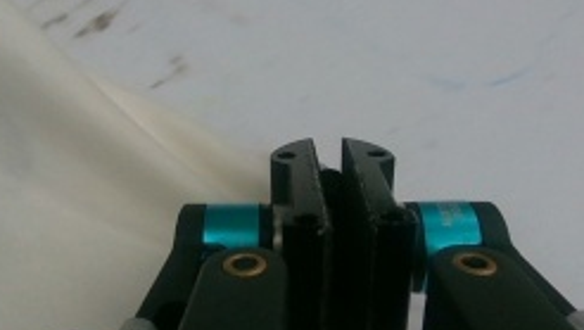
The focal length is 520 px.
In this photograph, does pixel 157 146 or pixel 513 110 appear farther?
pixel 513 110

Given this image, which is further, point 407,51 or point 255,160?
point 407,51

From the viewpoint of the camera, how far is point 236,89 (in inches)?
6.44

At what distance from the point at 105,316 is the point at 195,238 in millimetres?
47

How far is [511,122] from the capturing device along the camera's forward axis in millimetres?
173

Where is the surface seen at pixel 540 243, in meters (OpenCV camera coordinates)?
(0.070, 0.022, 0.147)

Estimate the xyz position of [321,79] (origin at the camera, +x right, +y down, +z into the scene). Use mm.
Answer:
(10, -28, 171)

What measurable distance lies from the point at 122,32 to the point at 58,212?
0.070m

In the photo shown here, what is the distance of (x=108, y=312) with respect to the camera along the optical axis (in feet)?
0.385

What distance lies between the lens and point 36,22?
167 millimetres

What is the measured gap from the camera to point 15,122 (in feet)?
0.470

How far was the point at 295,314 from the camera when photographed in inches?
3.29

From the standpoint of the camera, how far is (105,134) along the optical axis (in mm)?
146

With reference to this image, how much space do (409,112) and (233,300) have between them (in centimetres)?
11.8

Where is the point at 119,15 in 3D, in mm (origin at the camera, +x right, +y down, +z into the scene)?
(-58, -51, 175)

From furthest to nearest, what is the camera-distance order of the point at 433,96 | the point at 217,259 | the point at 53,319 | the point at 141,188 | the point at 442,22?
1. the point at 442,22
2. the point at 433,96
3. the point at 141,188
4. the point at 53,319
5. the point at 217,259

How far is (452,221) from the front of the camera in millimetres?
85

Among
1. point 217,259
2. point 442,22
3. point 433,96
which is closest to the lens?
point 217,259

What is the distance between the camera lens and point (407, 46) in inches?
7.37

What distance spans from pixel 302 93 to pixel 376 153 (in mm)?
65

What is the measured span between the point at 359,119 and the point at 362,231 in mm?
84

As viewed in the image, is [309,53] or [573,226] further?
[309,53]

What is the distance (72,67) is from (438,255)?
12.9 centimetres
